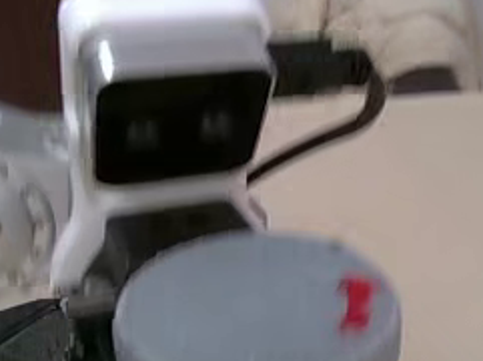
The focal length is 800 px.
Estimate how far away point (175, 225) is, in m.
0.210
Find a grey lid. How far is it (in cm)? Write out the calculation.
Location: (245, 329)
Endpoints: (115, 331), (399, 331)
Span in pixels = 399 − 115 = 284 px
Physical span ≈ 5.0 cm
Depth = focal length × physical span / span in pixels = 800 × 5.0 / 284 = 14.1 cm
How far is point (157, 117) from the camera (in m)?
0.181
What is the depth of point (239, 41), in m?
0.179
